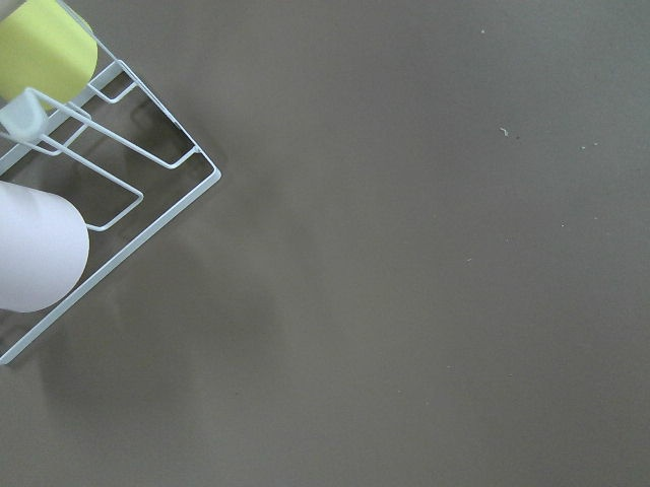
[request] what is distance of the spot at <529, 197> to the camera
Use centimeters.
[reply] 37
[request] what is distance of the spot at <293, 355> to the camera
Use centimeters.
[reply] 37
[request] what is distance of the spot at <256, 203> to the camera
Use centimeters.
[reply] 39
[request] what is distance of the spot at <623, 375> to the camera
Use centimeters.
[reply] 34
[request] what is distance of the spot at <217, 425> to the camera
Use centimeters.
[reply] 37
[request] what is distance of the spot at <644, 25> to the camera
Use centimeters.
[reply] 38
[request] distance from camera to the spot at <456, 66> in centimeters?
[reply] 39
